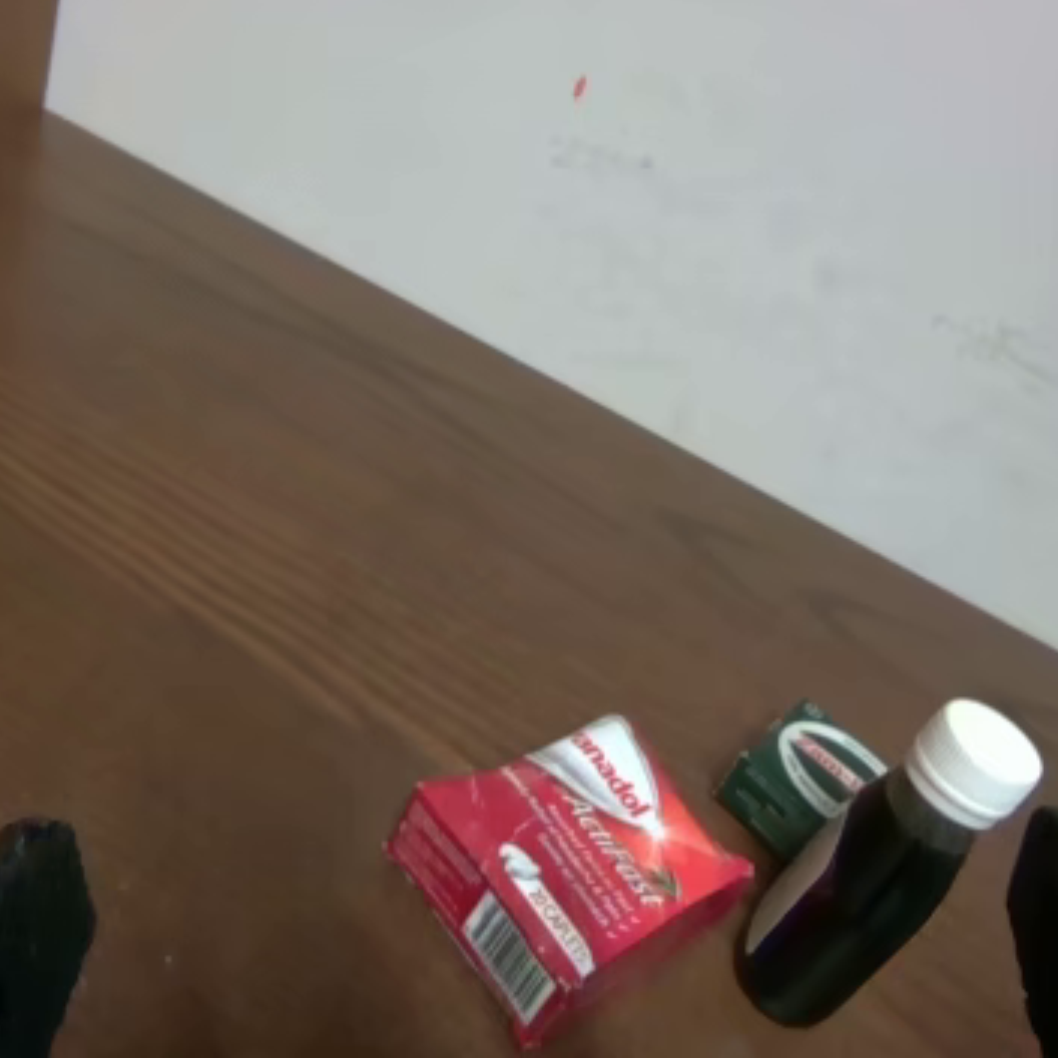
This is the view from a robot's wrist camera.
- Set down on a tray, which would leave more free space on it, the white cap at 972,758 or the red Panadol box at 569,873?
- the white cap
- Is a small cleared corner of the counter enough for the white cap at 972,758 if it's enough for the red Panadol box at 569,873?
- yes
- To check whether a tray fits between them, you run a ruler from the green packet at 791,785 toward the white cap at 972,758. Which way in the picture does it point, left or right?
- right
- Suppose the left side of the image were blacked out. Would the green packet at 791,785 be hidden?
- no
